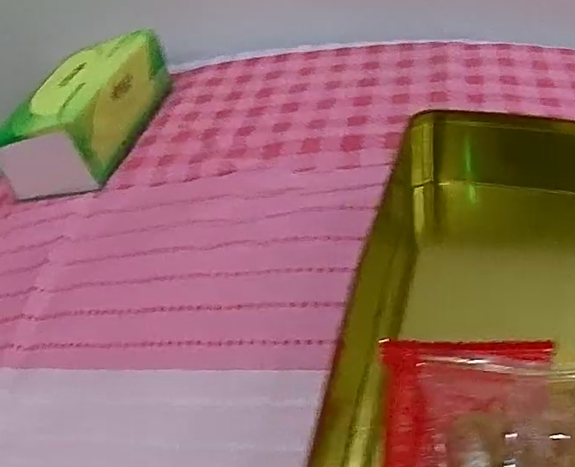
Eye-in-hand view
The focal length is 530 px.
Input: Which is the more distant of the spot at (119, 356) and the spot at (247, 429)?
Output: The spot at (119, 356)
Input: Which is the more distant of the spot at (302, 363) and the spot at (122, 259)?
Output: The spot at (122, 259)
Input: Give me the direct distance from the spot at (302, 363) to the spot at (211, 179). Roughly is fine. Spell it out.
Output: Fifteen centimetres
